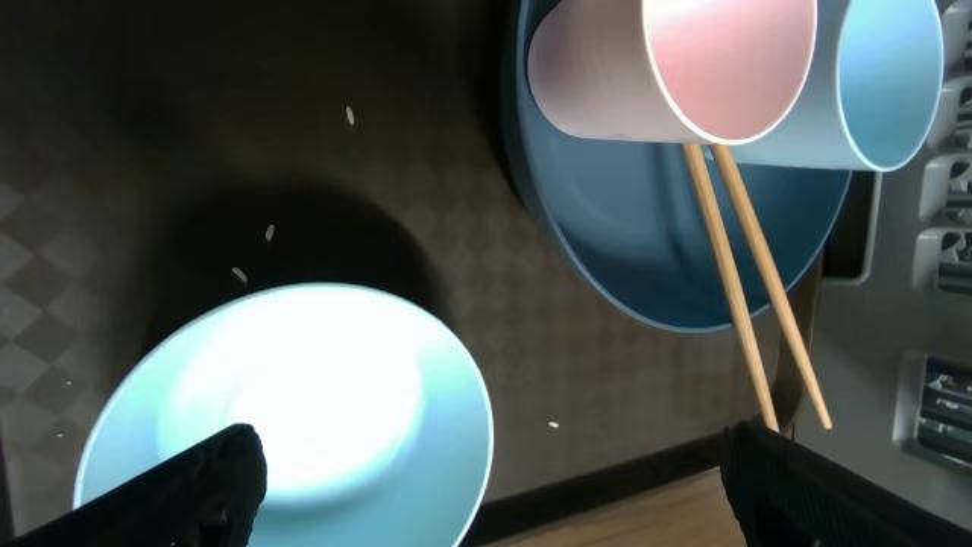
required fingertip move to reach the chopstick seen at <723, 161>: 0.11 meters to the right / 0.02 meters up / 0.15 meters forward.
